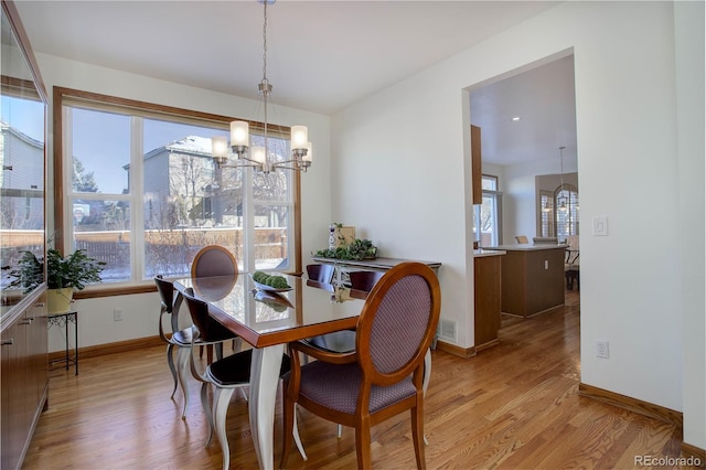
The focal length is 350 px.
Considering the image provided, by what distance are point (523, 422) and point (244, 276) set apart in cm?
231

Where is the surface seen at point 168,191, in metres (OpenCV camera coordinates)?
(-2.01, -0.47, 3.76)

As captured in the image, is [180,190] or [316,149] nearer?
[180,190]

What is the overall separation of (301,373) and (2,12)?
200cm

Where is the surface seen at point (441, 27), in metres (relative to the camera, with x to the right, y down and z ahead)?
(0.70, -1.64, 2.71)

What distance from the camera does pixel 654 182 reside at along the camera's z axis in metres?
2.05

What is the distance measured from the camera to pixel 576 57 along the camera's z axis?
7.82ft

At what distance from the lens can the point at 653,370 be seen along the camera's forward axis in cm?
206

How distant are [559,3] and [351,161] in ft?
8.70

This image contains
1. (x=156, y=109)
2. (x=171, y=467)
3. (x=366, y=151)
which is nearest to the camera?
(x=171, y=467)

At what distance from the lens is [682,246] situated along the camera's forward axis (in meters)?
1.74

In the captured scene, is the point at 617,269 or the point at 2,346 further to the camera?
the point at 617,269

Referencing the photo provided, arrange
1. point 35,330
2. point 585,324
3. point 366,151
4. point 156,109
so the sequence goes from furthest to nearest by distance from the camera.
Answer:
point 366,151
point 156,109
point 585,324
point 35,330

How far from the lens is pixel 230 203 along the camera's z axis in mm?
4160

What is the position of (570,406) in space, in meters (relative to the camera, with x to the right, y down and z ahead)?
(1.38, 1.09, 2.19)

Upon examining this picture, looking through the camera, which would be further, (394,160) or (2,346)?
(394,160)

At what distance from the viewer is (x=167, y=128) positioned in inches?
149

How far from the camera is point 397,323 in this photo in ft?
4.41

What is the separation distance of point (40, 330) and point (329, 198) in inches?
133

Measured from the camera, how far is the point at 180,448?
184 cm

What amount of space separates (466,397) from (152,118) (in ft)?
12.9

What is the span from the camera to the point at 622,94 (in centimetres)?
217

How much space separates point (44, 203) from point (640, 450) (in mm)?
3766
